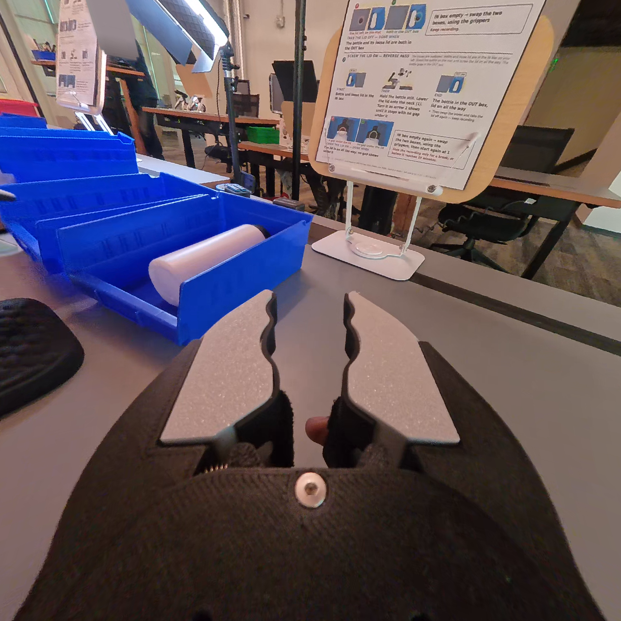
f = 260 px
**Give me the depth of the point at (x=336, y=430). (in centimeters)**
Around 24.5 centimetres.

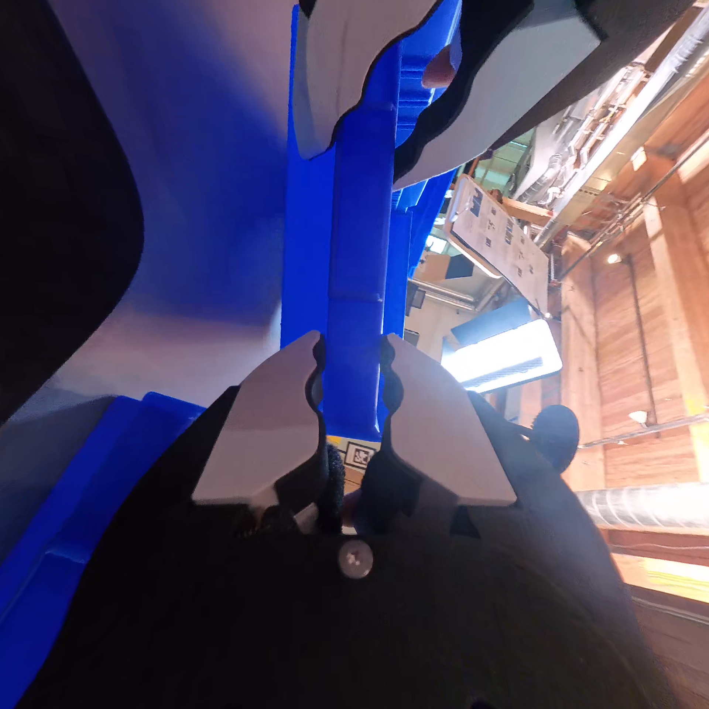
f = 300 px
**Give me the depth of the point at (x=145, y=171). (in centimeters)**
Around 12.7 centimetres.

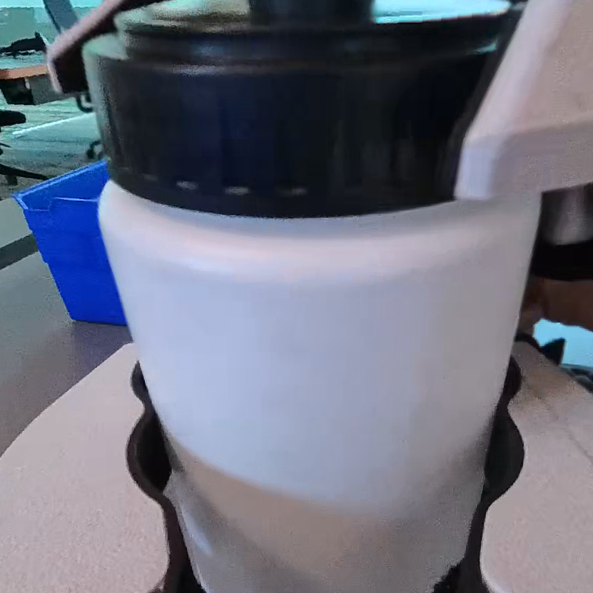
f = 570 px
**Give me the depth of the point at (x=399, y=573). (in centimeters)**
Around 9.3 centimetres.

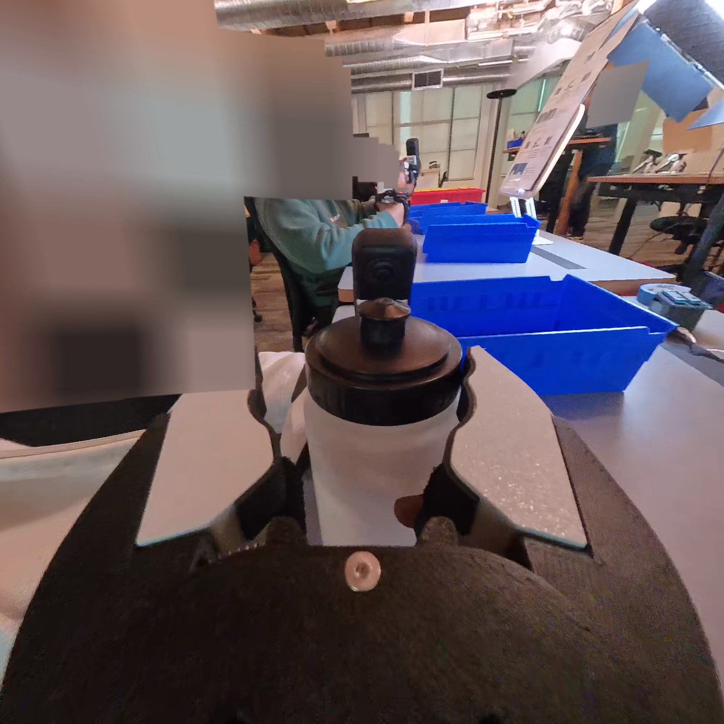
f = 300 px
**Give me the depth of the point at (x=589, y=461). (in centimeters)**
Around 7.4 centimetres.

